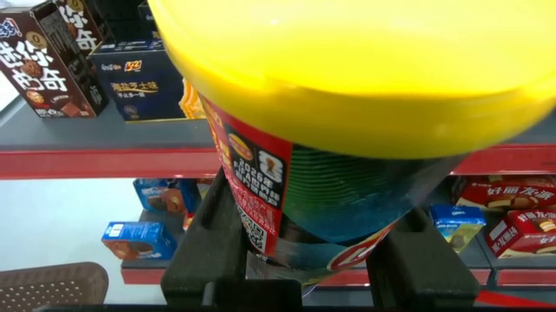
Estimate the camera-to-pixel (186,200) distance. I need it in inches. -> 28.4
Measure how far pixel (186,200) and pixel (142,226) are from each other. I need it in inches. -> 4.5
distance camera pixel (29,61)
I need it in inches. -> 14.1
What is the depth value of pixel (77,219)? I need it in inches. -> 48.3
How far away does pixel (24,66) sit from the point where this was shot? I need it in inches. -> 14.3
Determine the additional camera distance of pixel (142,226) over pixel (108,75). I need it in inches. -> 12.1
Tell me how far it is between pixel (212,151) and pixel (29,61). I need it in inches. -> 9.8
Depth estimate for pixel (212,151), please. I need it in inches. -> 14.4
